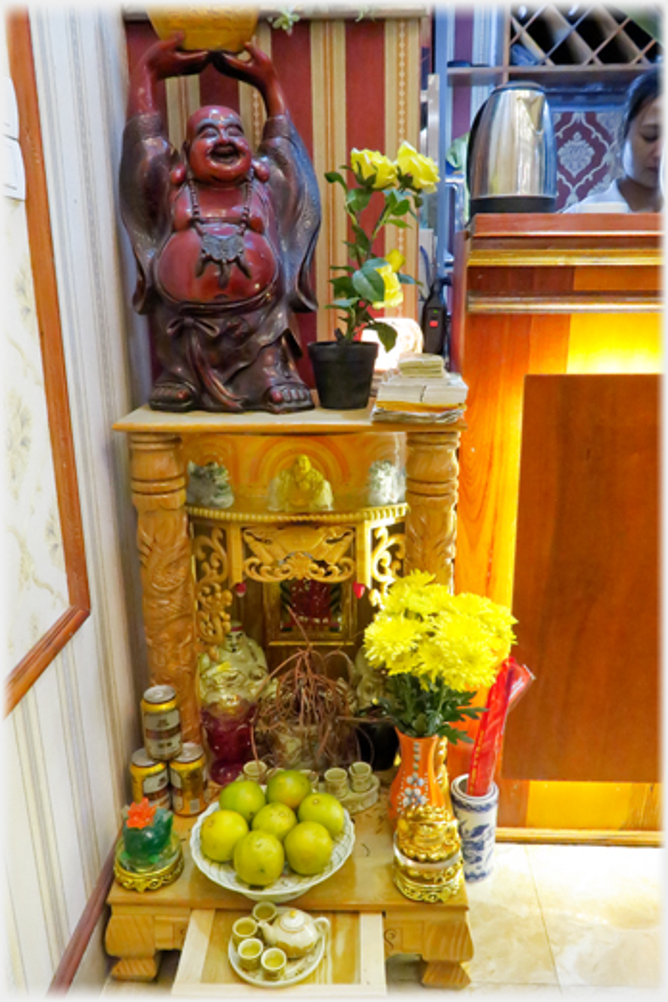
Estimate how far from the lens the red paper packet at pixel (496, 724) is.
1.68 meters
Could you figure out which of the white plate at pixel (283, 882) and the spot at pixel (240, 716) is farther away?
the spot at pixel (240, 716)
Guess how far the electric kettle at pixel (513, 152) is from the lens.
1.61 meters
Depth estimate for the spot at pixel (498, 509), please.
1.71 meters
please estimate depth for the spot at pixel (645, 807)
1.82 meters
